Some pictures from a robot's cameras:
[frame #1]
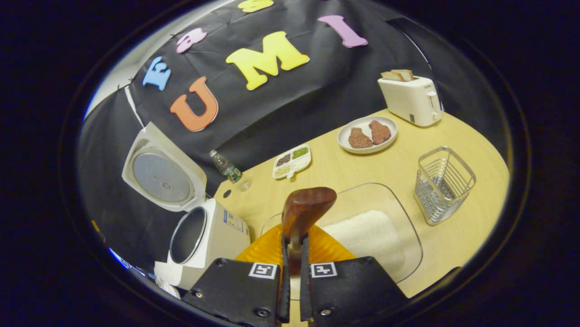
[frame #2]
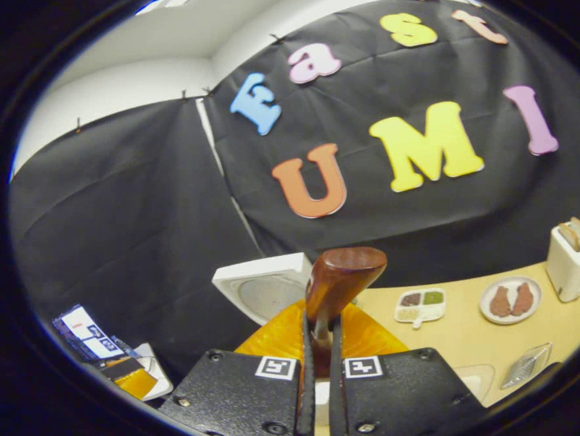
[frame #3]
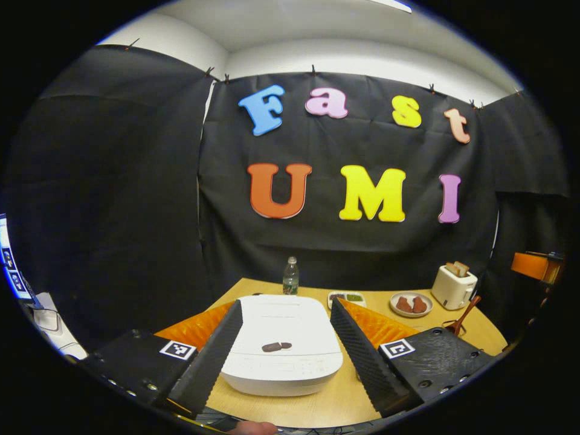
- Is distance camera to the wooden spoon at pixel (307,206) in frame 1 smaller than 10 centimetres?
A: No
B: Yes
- B
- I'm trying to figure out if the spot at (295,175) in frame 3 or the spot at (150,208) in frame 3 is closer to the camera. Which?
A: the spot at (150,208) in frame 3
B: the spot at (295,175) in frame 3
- A
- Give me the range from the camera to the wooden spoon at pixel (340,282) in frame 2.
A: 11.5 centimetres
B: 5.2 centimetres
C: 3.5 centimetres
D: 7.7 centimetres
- D
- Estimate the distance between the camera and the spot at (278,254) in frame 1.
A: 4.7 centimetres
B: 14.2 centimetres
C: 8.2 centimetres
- C
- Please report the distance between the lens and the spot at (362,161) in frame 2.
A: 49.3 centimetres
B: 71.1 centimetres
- B
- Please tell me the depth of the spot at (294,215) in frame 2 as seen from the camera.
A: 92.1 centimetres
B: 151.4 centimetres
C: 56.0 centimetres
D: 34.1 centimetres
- A
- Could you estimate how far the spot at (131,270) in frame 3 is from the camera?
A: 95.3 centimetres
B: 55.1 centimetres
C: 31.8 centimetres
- B
